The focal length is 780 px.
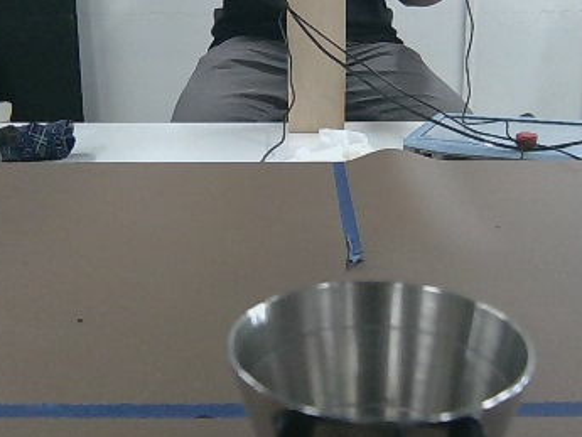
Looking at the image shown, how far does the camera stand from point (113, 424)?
1.036ft

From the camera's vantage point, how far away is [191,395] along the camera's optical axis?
335 mm

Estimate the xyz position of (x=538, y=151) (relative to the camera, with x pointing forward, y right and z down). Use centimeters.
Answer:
(103.5, 32.9, -9.0)

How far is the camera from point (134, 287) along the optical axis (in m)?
0.443

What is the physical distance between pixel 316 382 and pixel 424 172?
1.716 feet

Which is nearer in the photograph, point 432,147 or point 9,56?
point 432,147

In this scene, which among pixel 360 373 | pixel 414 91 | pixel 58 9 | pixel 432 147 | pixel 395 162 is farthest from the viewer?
pixel 58 9

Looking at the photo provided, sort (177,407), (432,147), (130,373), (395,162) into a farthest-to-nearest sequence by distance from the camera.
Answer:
1. (432,147)
2. (395,162)
3. (130,373)
4. (177,407)

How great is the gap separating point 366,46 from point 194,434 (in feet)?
4.698

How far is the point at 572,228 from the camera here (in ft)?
1.725

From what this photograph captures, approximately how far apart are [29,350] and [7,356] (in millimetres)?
11

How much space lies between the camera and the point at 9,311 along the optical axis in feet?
1.365

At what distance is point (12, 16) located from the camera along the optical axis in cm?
236.0

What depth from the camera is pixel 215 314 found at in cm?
40.9

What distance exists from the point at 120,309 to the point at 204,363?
7.7 centimetres

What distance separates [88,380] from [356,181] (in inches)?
13.38

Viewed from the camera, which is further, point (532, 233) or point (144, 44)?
point (144, 44)

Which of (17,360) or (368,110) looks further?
(368,110)

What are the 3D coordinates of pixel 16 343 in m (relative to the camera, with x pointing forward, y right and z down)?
(0.381, -0.131, 0.059)

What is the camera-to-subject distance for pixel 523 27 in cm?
253.6

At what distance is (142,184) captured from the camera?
639mm

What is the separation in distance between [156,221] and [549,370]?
29.6cm

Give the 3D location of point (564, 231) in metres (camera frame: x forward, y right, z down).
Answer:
(0.522, 0.182, 0.009)
